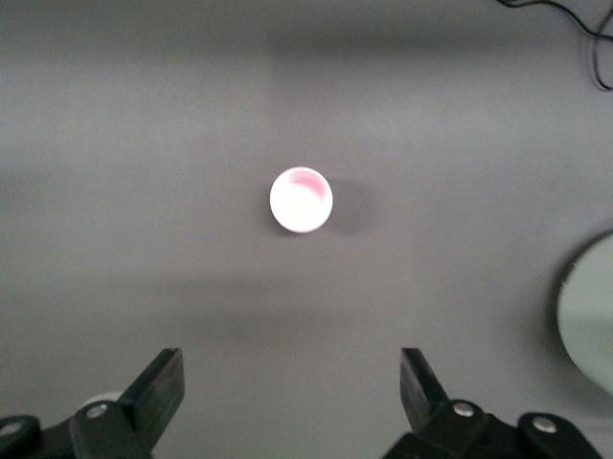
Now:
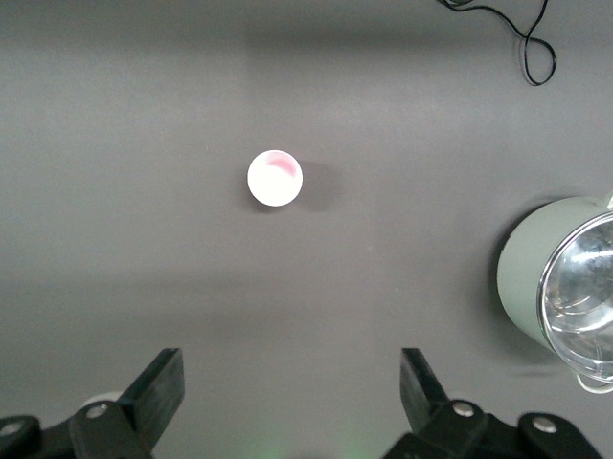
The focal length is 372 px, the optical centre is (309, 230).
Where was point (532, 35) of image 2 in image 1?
[602, 32]
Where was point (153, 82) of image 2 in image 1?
[170, 93]
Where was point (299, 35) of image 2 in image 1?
[329, 39]
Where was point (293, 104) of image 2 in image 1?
[322, 116]
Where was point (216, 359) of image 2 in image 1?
[234, 396]
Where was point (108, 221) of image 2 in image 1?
[120, 243]
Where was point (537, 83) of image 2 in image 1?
[608, 88]
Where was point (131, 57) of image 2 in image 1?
[147, 67]
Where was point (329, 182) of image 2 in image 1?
[362, 202]
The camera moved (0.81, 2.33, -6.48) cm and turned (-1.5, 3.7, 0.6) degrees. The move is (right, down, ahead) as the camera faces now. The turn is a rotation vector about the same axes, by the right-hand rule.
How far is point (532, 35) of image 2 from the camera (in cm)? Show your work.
In image 1: (602, 32)
Lens distortion: small
With the camera's turn undone = (602, 32) rotated by (1.5, -3.7, -0.6) degrees = (567, 26)
Parallax in x = 567 - 532 = 35 px
Pixels from centre = 567 - 309 = 258 px
Depth = (focal length * move right - pixels from centre * move ahead) / parallax = (372 * 0.81 - 258 * (-6.48)) / 35 = (301.32 - (-1671.84)) / 35 = 1973.16 / 35 = 56.4 cm
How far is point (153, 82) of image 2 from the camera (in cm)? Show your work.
In image 1: (170, 93)
Lens distortion: small
With the camera's turn undone = (170, 93) rotated by (1.5, -3.7, -0.6) degrees = (139, 80)
Parallax in x = 139 - 153 = -14 px
Pixels from centre = 139 - 309 = -170 px
Depth = (focal length * move right - pixels from centre * move ahead) / parallax = (372 * 0.81 - (-170) * (-6.48)) / (-14) = (301.32 - 1101.6) / (-14) = -800.28 / (-14) = 57.2 cm
